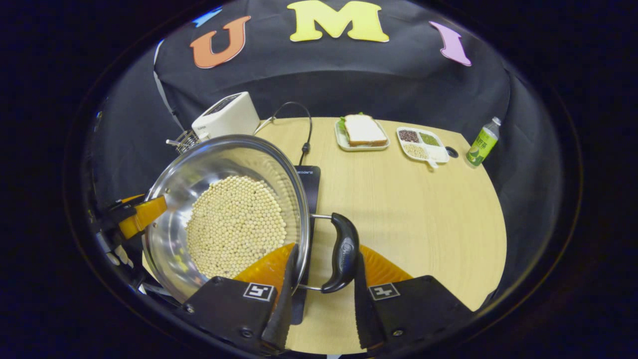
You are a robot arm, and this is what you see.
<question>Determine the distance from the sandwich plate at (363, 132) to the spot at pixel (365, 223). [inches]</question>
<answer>They're about 10.9 in apart.</answer>
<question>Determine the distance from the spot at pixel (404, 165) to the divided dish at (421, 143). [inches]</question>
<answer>They're about 4.9 in apart.</answer>
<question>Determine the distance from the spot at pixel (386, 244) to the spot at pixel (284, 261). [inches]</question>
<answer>They're about 8.8 in apart.</answer>
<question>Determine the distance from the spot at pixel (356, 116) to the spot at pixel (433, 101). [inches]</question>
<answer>They're about 15.9 in apart.</answer>
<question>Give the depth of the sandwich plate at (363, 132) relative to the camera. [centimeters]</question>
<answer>About 41.4 cm from the camera.</answer>
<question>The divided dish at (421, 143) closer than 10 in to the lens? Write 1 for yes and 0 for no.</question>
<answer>0</answer>
